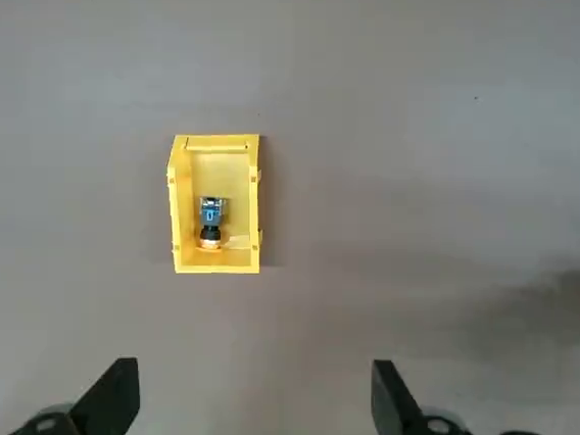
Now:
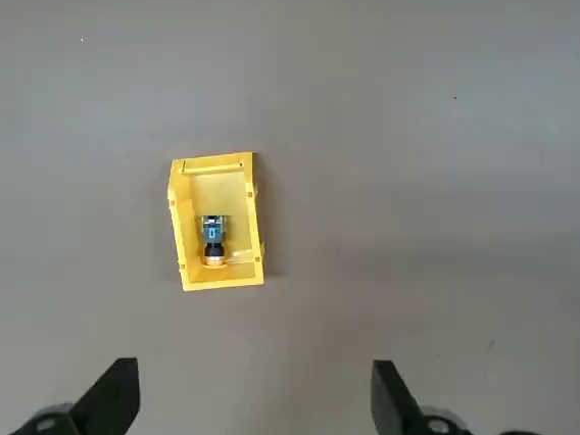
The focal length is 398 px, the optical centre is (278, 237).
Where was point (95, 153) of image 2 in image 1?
[94, 121]
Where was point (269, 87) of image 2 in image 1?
[283, 68]
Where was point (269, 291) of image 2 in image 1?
[263, 280]
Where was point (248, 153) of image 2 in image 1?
[255, 136]
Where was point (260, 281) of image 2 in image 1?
[256, 270]
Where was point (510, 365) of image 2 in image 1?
[499, 376]
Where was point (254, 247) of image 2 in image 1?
[252, 234]
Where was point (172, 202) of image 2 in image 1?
[170, 180]
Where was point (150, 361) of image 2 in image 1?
[135, 341]
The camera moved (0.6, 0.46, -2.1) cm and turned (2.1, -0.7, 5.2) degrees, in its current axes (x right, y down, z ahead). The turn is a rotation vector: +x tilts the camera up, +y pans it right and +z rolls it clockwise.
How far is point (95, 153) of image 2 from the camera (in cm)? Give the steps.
Match in image 1: (94, 121)
Lens distortion: small
Corrected for the turn = (94, 121) rotated by (-2.1, 0.7, -5.2) degrees = (93, 154)
Parallax in x = 93 - 95 = -2 px, too small to triangulate
Depth ~ 58.5 cm
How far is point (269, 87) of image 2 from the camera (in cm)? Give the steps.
Match in image 1: (283, 68)
Lens distortion: small
Corrected for the turn = (283, 68) rotated by (-2.1, 0.7, -5.2) degrees = (273, 85)
Parallax in x = 273 - 269 = 4 px, too small to triangulate
Depth ~ 56.2 cm
